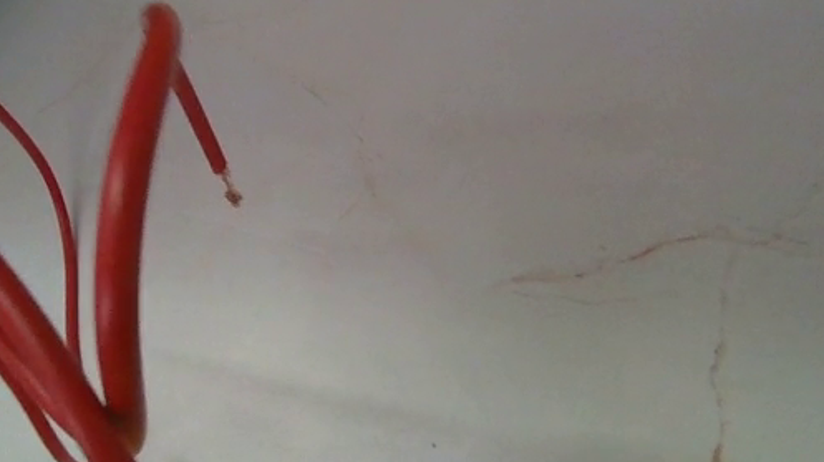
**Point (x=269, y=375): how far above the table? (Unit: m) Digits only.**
0.000

